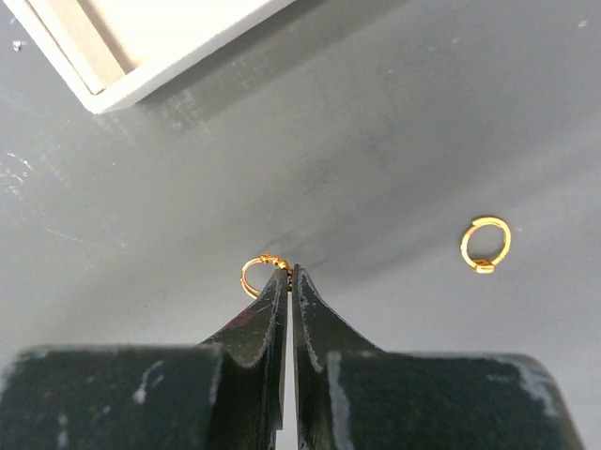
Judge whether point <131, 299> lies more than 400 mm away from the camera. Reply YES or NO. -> NO
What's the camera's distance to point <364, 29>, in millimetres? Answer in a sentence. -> I'd estimate 127 mm.
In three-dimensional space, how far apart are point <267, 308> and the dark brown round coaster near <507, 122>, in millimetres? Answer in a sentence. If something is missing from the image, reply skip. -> skip
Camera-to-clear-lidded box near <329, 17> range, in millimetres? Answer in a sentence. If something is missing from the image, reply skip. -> skip
